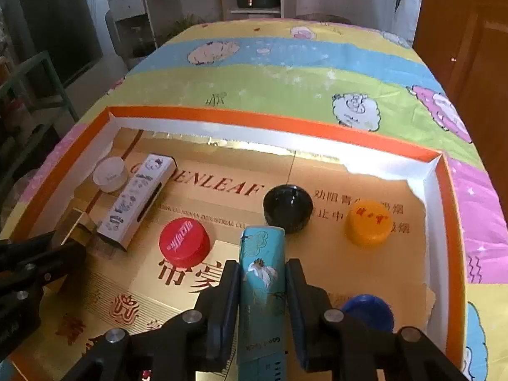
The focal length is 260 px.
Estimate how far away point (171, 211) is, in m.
0.169
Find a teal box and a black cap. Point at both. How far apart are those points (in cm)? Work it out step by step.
Teal box: at (262, 302), depth ≈ 10.6 cm
Black cap: at (287, 207), depth ≈ 15.3 cm
Gap in the image plane ≈ 4.3 cm
Depth gap = 15.3 - 10.6 = 4.7 cm
Total distance = sqrt(gap in the image plane^2 + depth gap^2) = sqrt(4.3^2 + 4.7^2) = 6.4 cm
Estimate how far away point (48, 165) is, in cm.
21.8
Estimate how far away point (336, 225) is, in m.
0.157
